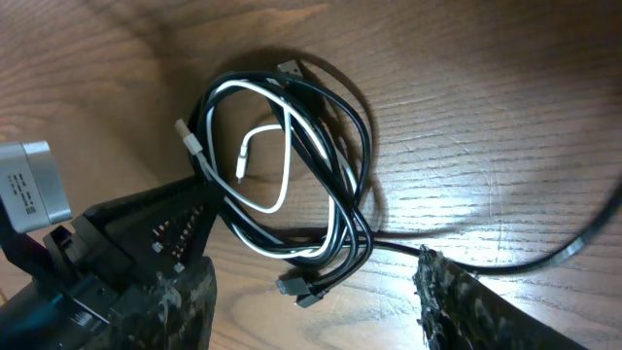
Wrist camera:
Is the spot at <235, 91> more in the foreground than the spot at <527, 307>? True or false?
=> False
Is the spot at <506, 142> more in the foreground than the spot at <382, 248>? True or false?
=> True
Is the spot at <348, 294> more in the foreground than the spot at <350, 114>? True or false?
=> False
